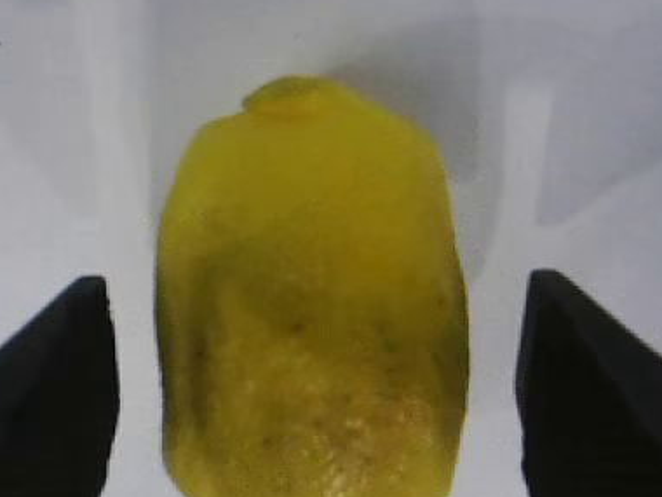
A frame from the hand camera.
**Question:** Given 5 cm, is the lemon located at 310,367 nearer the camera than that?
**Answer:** Nope.

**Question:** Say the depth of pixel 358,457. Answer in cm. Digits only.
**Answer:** 10.4

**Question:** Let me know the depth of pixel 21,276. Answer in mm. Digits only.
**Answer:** 140

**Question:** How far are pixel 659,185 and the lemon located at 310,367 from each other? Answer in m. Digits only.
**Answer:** 0.072

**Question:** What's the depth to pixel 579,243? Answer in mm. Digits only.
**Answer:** 142

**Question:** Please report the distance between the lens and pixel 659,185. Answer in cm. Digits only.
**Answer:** 13.9

